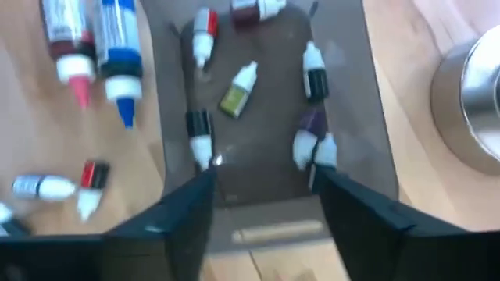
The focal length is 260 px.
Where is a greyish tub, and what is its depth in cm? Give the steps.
Location: (375, 117)
Opposite edges: (261, 23), (288, 241)
Size in the image = sqrt((288 - 261)**2 + (241 - 23)**2) = 220 px
Physical size ~ 19.6 cm
Distance = focal length * physical size / size in the image = 260 * 19.6 / 220 = 23.2 cm
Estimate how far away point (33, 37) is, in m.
0.239
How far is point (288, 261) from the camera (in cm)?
21.6
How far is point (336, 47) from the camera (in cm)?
23.0
